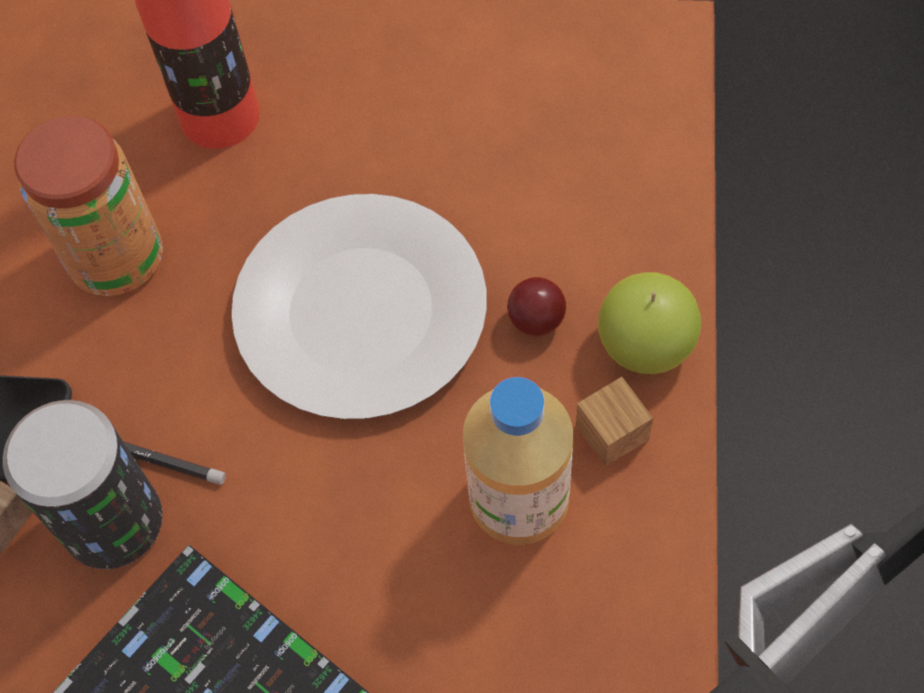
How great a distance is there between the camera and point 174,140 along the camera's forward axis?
105.7cm

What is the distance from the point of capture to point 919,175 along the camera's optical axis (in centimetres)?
194.7

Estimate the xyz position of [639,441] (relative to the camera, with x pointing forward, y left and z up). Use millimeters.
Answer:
(922, -115, -62)

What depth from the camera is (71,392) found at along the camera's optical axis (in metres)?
0.962

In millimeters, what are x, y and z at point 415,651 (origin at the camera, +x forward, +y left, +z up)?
(874, 29, -188)

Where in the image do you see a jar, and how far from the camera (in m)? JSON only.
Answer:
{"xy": [88, 205], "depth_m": 0.900}

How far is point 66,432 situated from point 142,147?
30.9cm

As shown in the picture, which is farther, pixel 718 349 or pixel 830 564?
pixel 718 349

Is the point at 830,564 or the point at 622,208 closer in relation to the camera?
the point at 830,564

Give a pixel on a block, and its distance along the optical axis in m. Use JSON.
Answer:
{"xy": [614, 420], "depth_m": 0.900}

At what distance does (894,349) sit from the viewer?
182.9 cm

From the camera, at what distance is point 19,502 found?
2.966 ft

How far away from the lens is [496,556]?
2.950 feet

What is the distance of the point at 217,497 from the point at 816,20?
1.454 m

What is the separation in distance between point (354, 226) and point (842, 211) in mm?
1101

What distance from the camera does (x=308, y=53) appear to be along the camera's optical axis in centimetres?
108.8

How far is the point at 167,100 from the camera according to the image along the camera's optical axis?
107.4cm

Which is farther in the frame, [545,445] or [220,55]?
[220,55]

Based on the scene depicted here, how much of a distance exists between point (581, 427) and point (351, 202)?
0.770 feet
